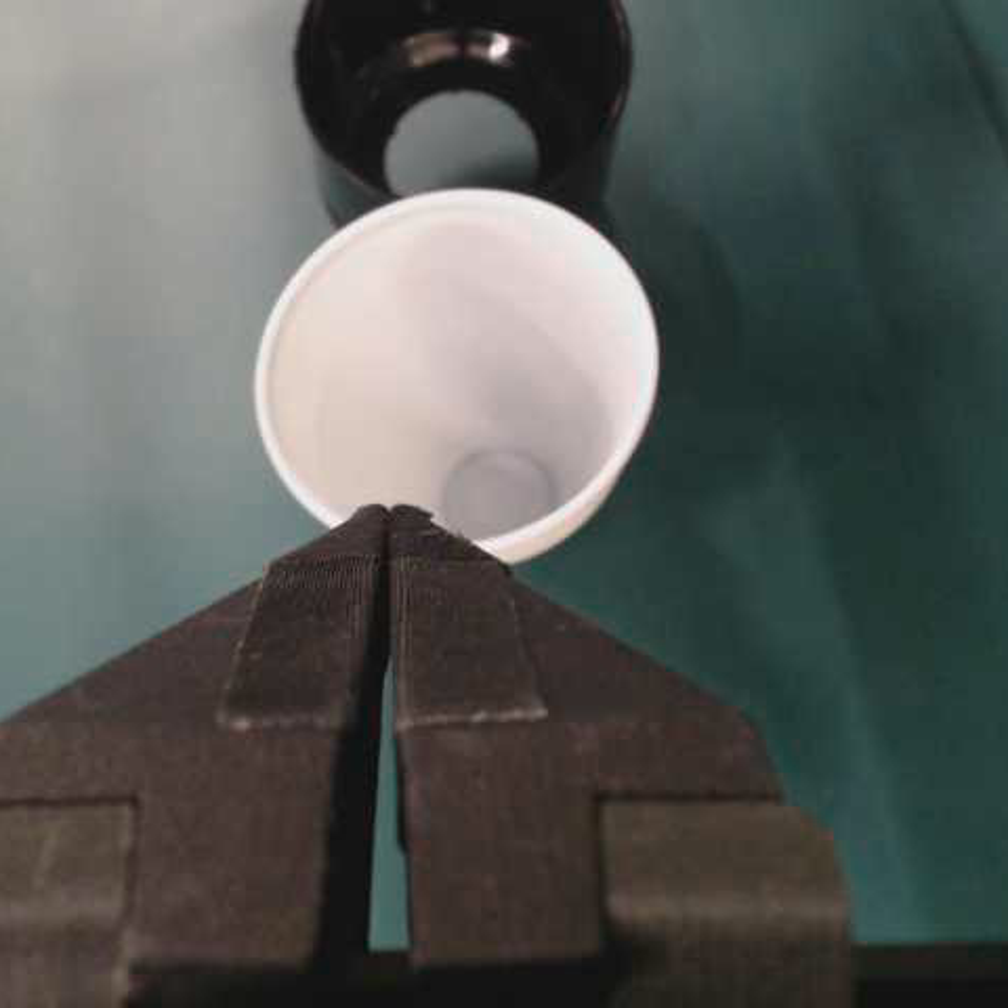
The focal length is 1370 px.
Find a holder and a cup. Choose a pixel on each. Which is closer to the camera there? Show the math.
Holder: at (584, 82), depth ≈ 35.3 cm
Cup: at (465, 334), depth ≈ 31.6 cm
Comparison: 31.6 < 35.3
Answer: cup
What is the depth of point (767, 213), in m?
0.35
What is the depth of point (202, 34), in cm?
40.4
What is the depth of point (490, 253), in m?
0.29
